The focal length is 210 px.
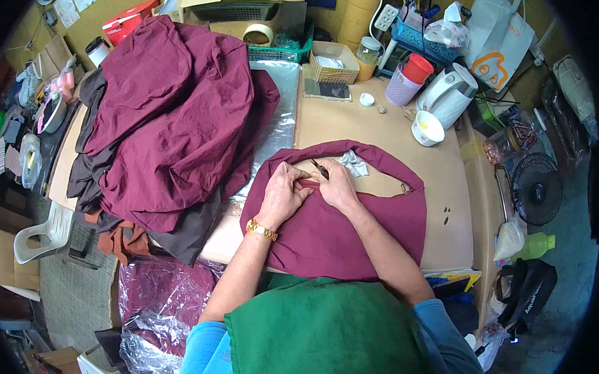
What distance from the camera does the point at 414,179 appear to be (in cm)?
42.9

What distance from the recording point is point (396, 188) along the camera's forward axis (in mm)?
467

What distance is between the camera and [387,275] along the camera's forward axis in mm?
331

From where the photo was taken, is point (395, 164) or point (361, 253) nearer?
point (361, 253)

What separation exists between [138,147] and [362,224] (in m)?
0.41

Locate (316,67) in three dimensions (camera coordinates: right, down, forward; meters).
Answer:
(0.050, -0.334, 0.511)

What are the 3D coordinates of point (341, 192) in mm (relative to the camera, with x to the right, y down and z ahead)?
(76, 10, 373)

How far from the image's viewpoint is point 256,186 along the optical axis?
0.41 meters

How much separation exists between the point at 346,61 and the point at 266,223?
0.55 m

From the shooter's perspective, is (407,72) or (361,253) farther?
(407,72)

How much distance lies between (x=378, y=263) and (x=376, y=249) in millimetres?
28

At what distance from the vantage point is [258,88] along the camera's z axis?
1.283 feet

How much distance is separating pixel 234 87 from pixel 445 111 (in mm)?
578

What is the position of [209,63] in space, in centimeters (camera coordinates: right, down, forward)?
(-17.2, -24.6, 32.9)

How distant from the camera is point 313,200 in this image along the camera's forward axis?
1.396ft

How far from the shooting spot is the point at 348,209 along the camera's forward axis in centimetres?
36.8

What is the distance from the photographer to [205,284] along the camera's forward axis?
44.8 centimetres

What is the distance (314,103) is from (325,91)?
0.06m

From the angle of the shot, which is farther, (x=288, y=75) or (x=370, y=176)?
(x=288, y=75)

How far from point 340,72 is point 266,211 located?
426 millimetres

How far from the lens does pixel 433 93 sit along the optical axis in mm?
445

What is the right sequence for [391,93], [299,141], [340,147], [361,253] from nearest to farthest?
[361,253] → [340,147] → [299,141] → [391,93]

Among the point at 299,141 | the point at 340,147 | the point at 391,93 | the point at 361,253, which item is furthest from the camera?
the point at 391,93
